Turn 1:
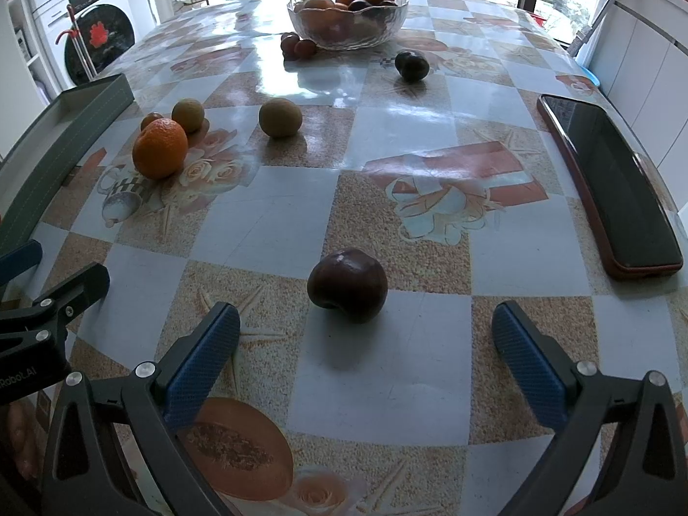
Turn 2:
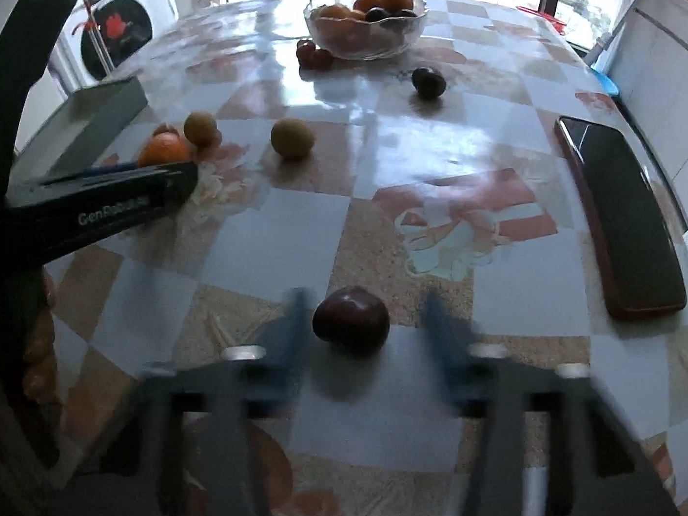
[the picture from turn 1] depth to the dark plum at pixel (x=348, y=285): 10.0 cm
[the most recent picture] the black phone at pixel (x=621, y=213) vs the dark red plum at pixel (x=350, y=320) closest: the dark red plum
